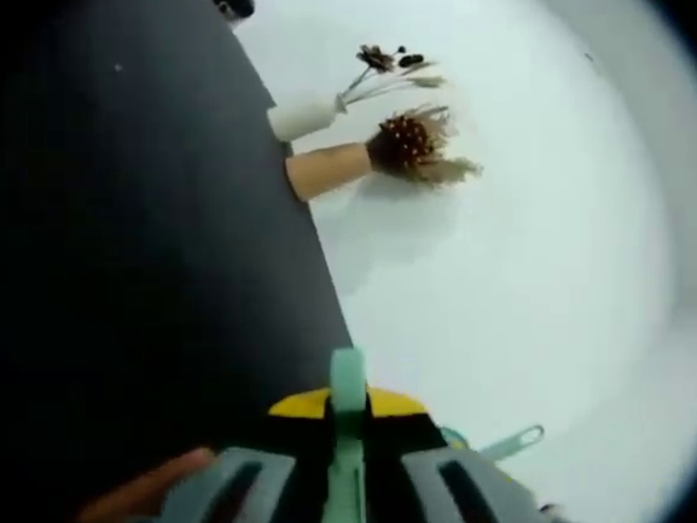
Check which of the point at 494,431 and the point at 295,361 is farther from the camera.
A: the point at 295,361 B: the point at 494,431
Answer: B
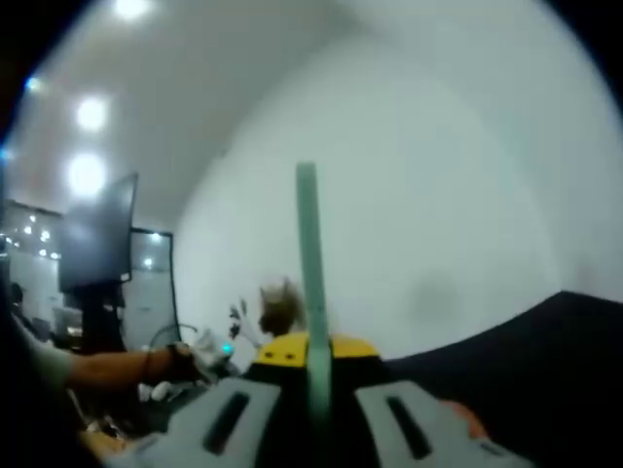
Check which of the point at 332,254 and the point at 245,299 is farther from the camera.
A: the point at 245,299 B: the point at 332,254
Answer: A
